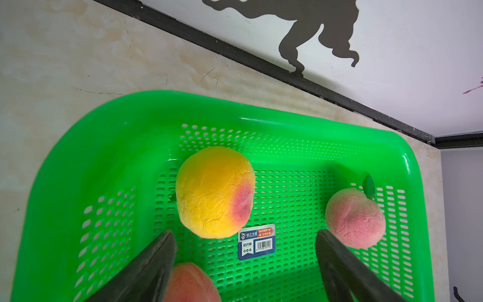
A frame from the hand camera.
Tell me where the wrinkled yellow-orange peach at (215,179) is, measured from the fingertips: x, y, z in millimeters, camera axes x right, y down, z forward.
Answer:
(-21, -26, 34)
